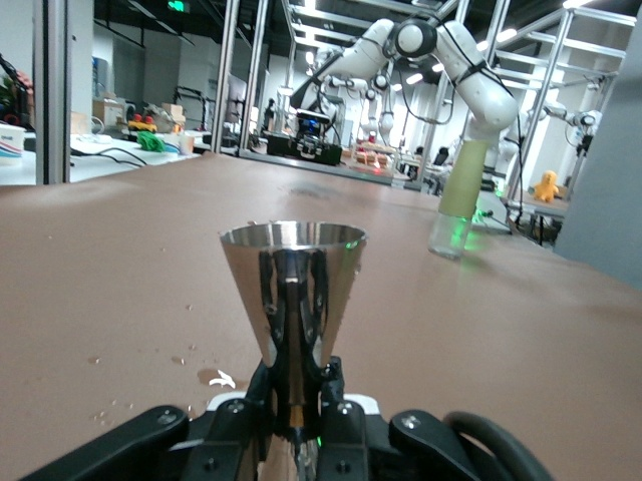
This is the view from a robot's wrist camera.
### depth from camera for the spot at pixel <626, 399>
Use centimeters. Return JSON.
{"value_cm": 37.6}

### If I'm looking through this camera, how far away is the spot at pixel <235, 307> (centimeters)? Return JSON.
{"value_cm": 41.2}

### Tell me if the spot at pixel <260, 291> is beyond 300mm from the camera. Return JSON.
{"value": false}

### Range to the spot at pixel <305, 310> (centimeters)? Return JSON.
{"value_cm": 11.5}

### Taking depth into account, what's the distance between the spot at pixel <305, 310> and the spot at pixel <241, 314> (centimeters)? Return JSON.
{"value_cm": 30.0}

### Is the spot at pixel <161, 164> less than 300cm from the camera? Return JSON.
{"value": true}

